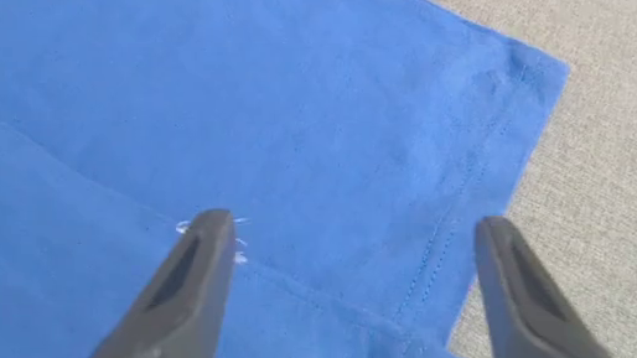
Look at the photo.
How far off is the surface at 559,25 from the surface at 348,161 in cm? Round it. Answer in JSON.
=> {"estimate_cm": 14}
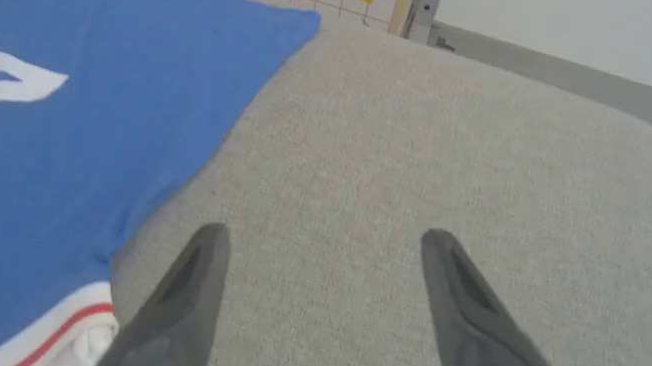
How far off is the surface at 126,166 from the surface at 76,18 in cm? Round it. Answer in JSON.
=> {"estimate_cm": 15}
